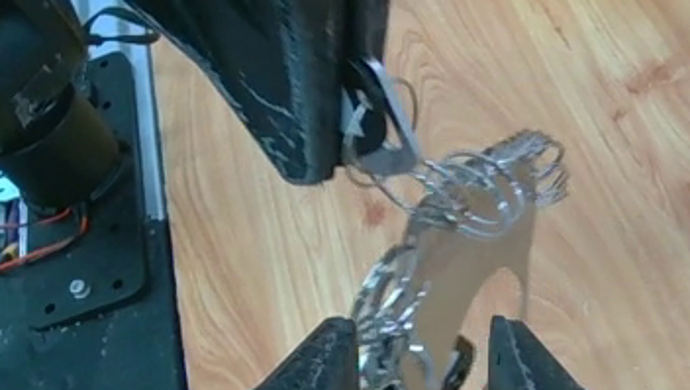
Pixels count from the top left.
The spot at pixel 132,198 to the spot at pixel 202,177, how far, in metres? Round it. About 0.04 metres.
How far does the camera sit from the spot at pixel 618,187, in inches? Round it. About 17 inches.
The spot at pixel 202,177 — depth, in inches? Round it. About 20 inches.
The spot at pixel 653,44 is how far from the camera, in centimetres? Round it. About 47 centimetres.
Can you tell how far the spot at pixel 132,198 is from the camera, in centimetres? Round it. About 50 centimetres.
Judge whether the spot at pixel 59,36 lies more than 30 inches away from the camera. No.
